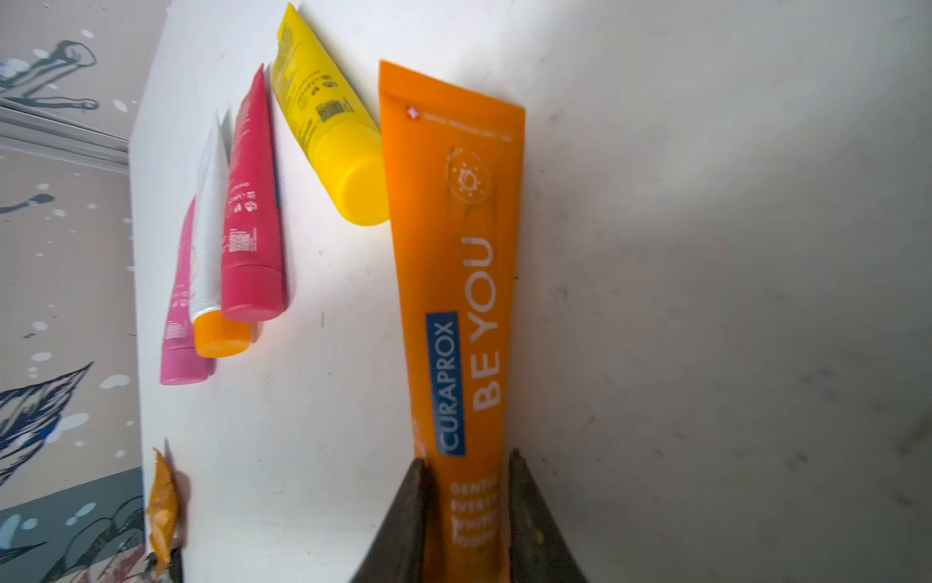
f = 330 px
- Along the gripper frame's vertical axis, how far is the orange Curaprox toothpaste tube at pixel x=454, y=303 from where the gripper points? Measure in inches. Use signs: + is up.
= 1.9
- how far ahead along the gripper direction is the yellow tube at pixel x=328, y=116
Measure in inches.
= 2.9
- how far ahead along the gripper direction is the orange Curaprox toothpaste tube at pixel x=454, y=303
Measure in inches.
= 0.3
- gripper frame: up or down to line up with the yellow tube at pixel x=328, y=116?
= up
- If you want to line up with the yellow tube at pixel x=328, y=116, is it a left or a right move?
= left
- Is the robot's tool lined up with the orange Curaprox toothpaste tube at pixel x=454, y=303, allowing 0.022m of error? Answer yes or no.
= no
